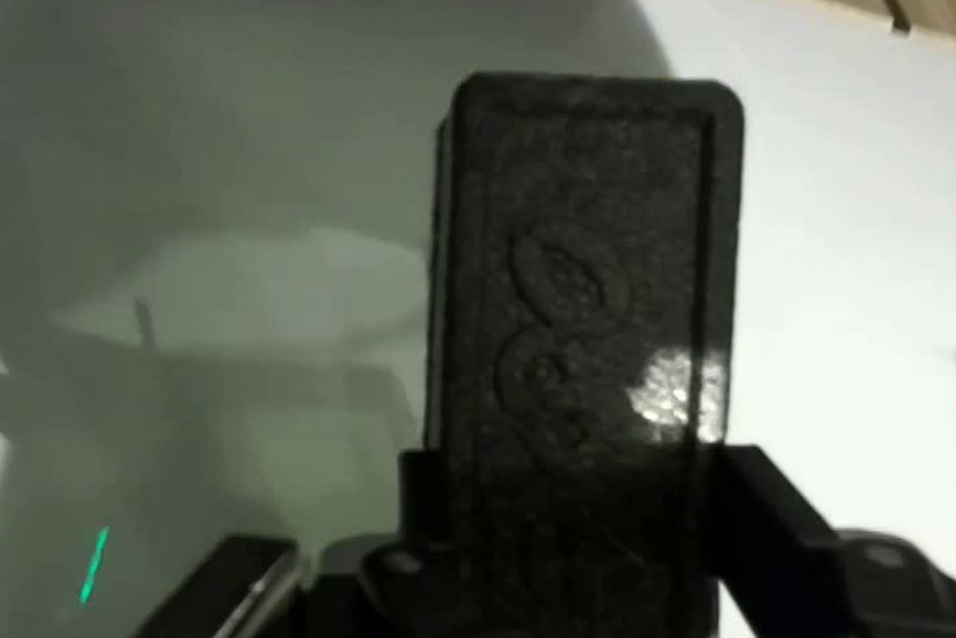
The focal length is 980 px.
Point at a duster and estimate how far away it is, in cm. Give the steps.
Location: (591, 329)
Edge pixels: (425, 387), (728, 404)
Span in the image = √((728 - 425)² + (404 - 387)²) = 303 px
Actual span ≈ 5.1 cm
Distance = focal length · actual span / span in the image = 980 · 5.1 / 303 = 16.5 cm
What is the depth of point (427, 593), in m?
0.115
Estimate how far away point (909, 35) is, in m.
0.548
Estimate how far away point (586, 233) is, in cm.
16.6
